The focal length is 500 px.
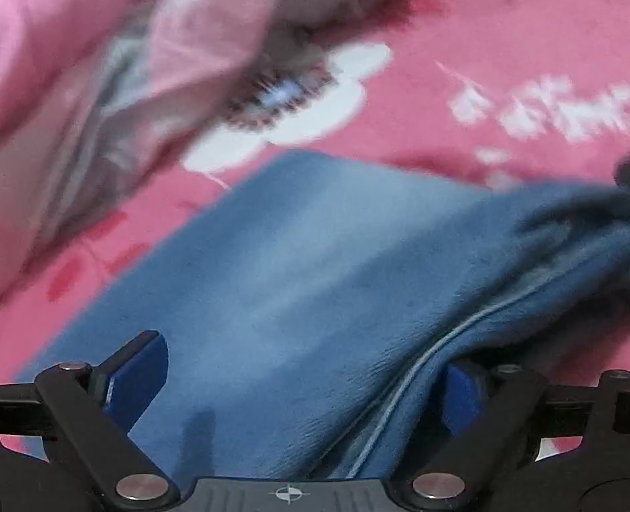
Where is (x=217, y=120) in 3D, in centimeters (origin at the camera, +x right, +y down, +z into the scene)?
(-10.8, -15.1, 54.1)

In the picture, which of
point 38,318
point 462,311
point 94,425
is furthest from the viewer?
point 38,318

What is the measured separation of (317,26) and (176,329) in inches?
20.22

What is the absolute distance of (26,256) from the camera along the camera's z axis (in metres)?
0.451

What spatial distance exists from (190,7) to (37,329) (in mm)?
366

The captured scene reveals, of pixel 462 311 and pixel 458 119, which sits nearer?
pixel 462 311

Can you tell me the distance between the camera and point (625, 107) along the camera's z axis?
0.864 feet

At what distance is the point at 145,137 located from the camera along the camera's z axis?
0.490 m

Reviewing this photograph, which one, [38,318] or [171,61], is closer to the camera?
[38,318]

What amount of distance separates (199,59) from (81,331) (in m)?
0.371

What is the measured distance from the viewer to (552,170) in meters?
0.257

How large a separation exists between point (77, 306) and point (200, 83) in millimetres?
265

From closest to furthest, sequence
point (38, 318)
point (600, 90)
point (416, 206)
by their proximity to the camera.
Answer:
point (416, 206) < point (600, 90) < point (38, 318)

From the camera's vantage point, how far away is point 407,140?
348 millimetres

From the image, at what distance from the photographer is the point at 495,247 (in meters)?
0.170

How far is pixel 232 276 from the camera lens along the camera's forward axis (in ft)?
0.786

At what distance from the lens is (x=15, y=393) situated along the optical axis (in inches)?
3.41

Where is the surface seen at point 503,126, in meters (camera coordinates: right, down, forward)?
(0.125, -0.083, 0.306)

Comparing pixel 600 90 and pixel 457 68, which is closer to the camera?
pixel 600 90

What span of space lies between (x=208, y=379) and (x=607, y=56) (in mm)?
353

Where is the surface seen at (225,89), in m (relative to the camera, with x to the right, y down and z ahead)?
(-0.099, -0.185, 0.531)

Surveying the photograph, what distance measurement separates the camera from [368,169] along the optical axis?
27.0cm

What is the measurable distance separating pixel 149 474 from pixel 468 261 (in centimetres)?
13.8
